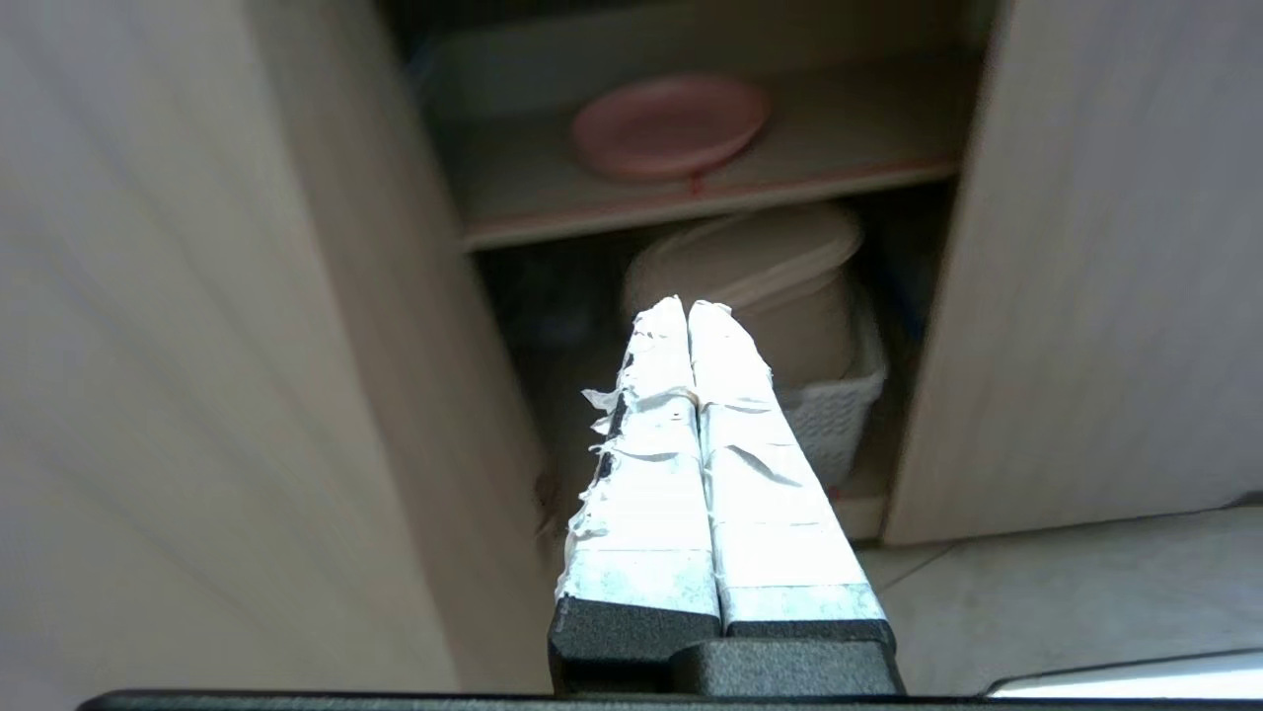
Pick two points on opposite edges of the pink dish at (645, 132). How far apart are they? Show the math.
True size ≈ 19.0 cm
Opposite edges: (578, 145), (770, 108)
Size in pixels = √((770 - 578)² + (145 - 108)²) = 196 px
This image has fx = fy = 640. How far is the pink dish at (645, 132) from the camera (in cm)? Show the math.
Distance from the camera = focal length × true size / size in pixels = 640 × 19.0 / 196 = 62.0 cm
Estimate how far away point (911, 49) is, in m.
0.726
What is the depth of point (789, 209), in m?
0.662
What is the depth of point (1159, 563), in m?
0.745
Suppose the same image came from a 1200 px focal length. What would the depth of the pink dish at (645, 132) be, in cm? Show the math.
Distance from the camera = focal length × true size / size in pixels = 1200 × 19.0 / 196 = 116.3 cm
